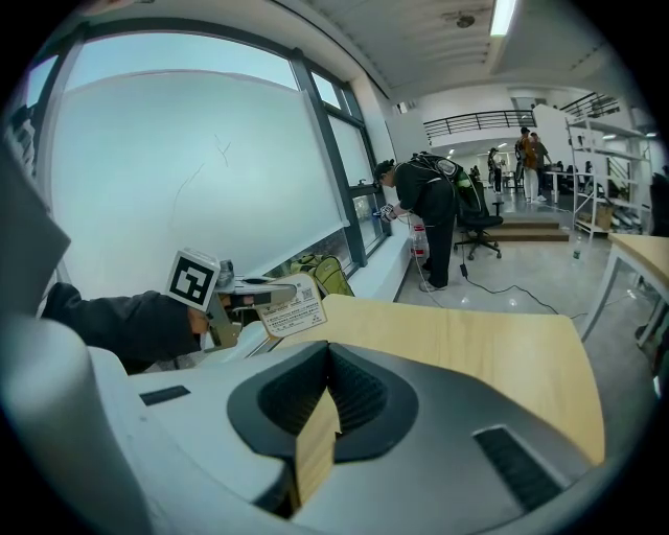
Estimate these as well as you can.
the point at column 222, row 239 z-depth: 60.6 cm.
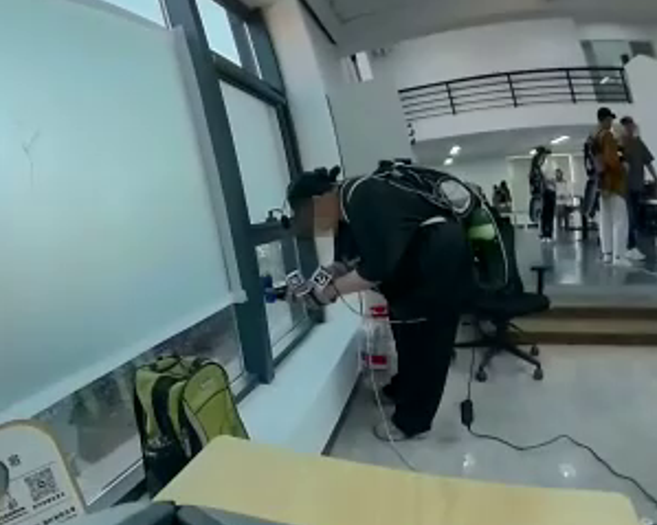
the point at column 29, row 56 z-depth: 61.3 cm.
